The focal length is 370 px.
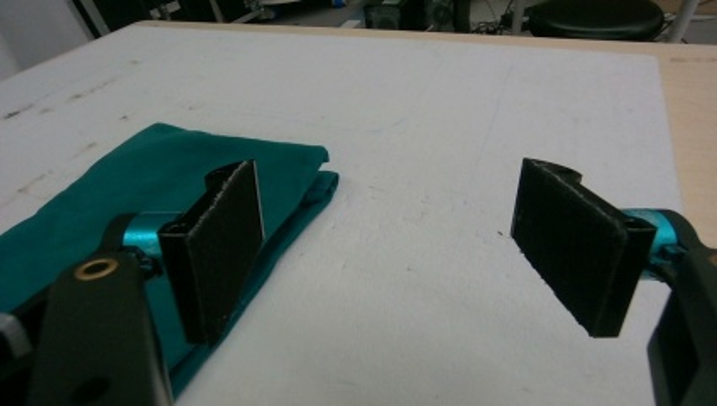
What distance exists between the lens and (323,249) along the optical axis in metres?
0.228

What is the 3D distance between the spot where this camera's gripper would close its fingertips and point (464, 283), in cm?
10.6

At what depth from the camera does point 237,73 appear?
17.46 inches

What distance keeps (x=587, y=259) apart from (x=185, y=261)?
0.281ft

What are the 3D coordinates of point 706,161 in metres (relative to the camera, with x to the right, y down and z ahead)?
(0.241, -0.028, 0.253)

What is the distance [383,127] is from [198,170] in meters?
0.155

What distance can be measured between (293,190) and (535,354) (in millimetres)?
165

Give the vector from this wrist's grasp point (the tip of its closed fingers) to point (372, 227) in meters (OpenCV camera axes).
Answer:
(0.001, 0.010, 0.124)

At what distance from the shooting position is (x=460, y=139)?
0.292m

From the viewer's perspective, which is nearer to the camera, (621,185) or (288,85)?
(621,185)

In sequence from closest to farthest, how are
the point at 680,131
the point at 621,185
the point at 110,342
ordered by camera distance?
1. the point at 110,342
2. the point at 621,185
3. the point at 680,131

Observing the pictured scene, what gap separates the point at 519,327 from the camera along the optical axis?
6.97 inches

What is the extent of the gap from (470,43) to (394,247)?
12.26 inches

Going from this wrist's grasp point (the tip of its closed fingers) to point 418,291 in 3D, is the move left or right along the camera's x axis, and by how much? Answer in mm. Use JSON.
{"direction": "right", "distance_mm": 24}

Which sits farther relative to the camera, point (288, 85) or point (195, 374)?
point (288, 85)

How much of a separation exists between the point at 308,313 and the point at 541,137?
0.217 meters

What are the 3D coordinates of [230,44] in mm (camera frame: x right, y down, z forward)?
(-182, -226, 524)

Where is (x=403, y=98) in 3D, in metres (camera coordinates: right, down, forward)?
(0.043, -0.098, 0.349)

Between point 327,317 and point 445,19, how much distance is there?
1.699m

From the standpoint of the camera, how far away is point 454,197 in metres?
0.247

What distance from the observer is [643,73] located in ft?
1.078

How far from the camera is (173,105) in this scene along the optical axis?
402 mm

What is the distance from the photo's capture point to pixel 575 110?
0.986ft

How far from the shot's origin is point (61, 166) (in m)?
0.339

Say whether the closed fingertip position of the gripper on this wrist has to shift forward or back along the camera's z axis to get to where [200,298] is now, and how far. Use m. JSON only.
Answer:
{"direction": "back", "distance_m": 0.037}

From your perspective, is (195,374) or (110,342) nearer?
(110,342)

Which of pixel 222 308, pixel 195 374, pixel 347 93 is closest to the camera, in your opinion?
pixel 222 308
